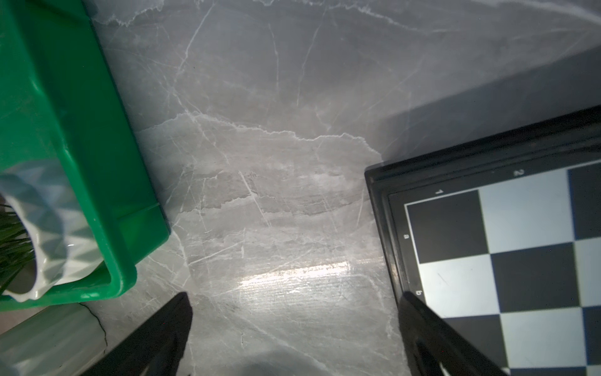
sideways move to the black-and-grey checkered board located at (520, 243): right 11.8 centimeters
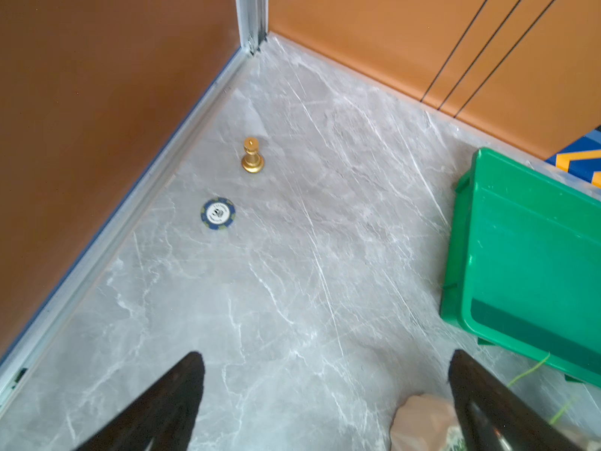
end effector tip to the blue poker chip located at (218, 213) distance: 26.6 centimeters
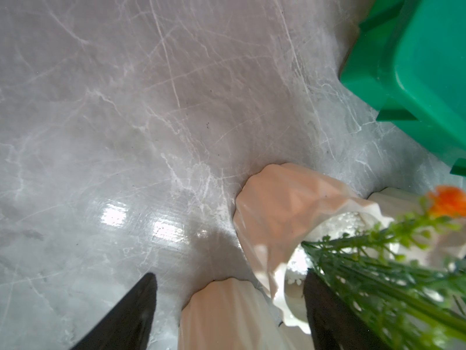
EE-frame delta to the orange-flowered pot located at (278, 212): right 2.8 centimeters, then up 1.4 centimeters, then forward 3.4 centimeters
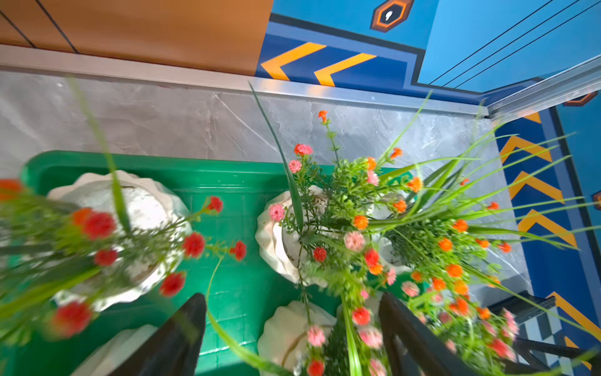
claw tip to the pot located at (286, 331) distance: 13.3 centimeters
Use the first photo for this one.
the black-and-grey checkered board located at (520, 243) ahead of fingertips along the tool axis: 2.4 centimeters
